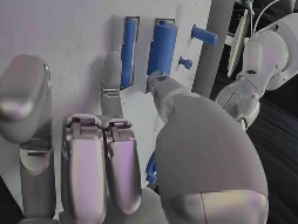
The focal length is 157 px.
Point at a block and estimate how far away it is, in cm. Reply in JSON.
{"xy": [162, 40], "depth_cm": 15.1}
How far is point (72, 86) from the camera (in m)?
0.119
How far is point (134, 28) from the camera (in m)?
0.132
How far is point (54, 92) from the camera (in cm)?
10.8
